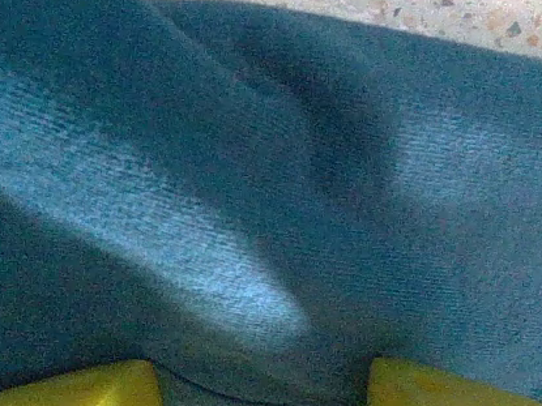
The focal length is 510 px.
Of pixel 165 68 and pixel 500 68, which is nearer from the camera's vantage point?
pixel 165 68

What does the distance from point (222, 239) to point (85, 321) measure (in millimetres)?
28

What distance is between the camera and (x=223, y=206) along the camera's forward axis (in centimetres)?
8.0

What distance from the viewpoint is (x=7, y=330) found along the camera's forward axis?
0.266ft

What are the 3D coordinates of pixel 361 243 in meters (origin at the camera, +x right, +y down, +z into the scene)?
(0.016, 0.007, 0.091)

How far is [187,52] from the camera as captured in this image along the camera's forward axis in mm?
76

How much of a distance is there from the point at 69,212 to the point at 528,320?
0.303ft

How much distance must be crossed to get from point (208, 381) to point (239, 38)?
62mm

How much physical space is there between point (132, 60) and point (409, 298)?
0.06 m

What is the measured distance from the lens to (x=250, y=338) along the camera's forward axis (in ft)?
0.29

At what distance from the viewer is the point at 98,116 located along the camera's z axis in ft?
0.23

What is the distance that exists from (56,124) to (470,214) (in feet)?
0.24

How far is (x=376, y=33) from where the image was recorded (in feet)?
0.28

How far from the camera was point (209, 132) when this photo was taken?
0.08m

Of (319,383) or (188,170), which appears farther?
(319,383)

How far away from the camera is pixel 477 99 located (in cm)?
9.3

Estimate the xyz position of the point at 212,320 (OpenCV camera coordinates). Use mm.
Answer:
(-10, 20, 86)

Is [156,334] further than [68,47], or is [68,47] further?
[156,334]

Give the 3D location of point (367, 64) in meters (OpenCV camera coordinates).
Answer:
(0.016, -0.023, 0.087)

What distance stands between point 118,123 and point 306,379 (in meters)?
0.06

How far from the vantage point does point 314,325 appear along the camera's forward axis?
9.0cm
